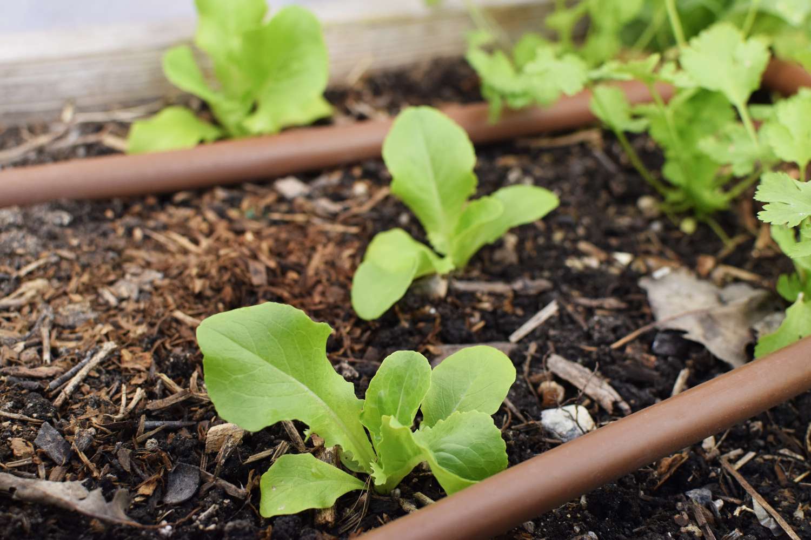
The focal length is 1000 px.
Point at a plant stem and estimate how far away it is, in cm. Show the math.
Pixel: (640, 163)
Endpoints: (614, 129), (664, 196)
Size in pixels = √((664 − 614)² + (196 − 129)²) = 84 px
Actual size ≈ 3.4 cm
Depth = focal length × actual size / size in pixels = 1000 × 3.4 / 84 = 40.5 cm
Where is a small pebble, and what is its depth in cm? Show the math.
Pixel: (567, 422)
Endpoints: (541, 421), (593, 422)
Size in pixels = √((593 − 541)² + (422 − 421)²) = 52 px
Actual size ≈ 1.7 cm
Depth = focal length × actual size / size in pixels = 1000 × 1.7 / 52 = 32.7 cm
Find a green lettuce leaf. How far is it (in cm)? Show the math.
Pixel: (281, 376)
Endpoints: (205, 319), (374, 455)
Size in pixels = √((374 − 205)² + (455 − 319)²) = 217 px
Actual size ≈ 6.5 cm
Depth = focal length × actual size / size in pixels = 1000 × 6.5 / 217 = 30.0 cm
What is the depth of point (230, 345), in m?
0.293
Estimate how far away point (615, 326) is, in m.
0.364
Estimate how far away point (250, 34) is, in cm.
40.2
